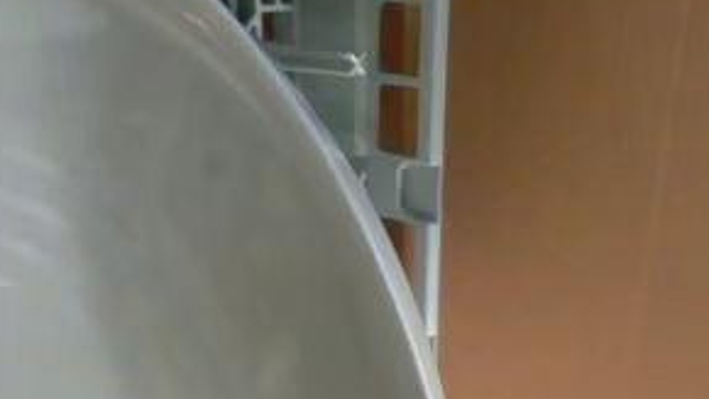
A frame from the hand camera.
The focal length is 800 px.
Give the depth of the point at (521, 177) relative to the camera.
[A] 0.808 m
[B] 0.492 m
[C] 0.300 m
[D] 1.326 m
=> [B] 0.492 m
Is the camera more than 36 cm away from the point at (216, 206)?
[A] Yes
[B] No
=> [B] No
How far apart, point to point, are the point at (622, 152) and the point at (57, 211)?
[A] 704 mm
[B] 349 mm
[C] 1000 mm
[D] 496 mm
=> [B] 349 mm
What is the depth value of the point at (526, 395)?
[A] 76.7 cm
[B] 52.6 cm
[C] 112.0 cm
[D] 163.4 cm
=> [B] 52.6 cm
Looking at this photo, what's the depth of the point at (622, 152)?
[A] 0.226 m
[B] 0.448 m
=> [B] 0.448 m
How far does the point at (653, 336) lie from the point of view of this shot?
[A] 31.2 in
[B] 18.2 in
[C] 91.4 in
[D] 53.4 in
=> [B] 18.2 in
